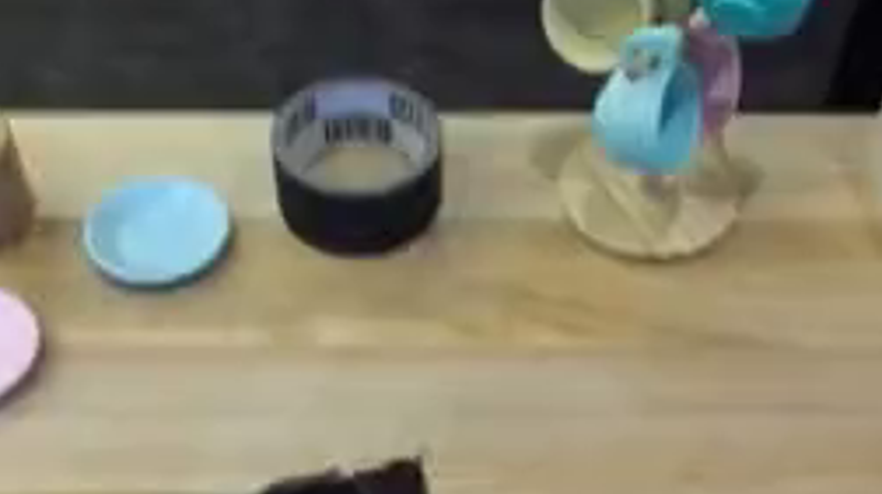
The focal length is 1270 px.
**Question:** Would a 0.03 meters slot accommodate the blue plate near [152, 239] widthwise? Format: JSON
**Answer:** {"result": false}

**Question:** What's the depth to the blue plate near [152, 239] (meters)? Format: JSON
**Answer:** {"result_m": 0.711}

